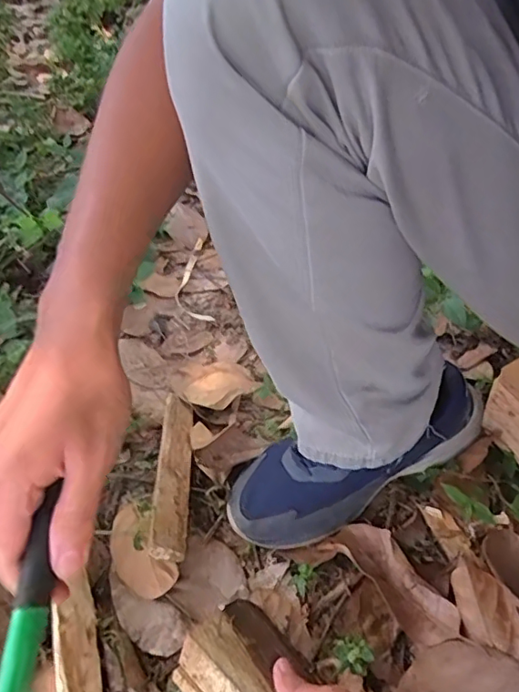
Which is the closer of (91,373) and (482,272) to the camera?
(91,373)

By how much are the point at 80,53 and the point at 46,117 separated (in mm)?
216

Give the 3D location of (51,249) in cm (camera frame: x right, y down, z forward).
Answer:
(-32.9, -15.2, 87.0)

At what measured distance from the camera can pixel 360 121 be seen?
26.2cm

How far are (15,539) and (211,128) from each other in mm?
237

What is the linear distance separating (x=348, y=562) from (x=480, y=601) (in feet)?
0.410

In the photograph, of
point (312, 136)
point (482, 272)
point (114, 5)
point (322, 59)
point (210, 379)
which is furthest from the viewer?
point (114, 5)

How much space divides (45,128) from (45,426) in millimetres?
1123

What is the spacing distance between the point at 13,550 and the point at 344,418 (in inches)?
10.78

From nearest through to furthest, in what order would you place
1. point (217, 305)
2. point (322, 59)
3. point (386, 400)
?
point (322, 59)
point (386, 400)
point (217, 305)

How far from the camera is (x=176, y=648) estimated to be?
48.2cm

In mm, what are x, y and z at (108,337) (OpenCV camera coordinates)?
(-85, -5, 309)

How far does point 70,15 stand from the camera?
1316 mm

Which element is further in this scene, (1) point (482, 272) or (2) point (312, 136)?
(1) point (482, 272)

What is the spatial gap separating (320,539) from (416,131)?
41.3cm

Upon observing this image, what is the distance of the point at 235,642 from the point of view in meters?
0.429

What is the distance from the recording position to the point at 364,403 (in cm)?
47.2

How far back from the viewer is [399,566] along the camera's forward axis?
50.6 cm

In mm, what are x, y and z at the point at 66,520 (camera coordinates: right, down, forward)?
(-99, 90, 283)

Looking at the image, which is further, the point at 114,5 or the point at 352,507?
the point at 114,5

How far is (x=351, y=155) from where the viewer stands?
11.31 inches

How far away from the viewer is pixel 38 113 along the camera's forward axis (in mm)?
1197

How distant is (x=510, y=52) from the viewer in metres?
0.268
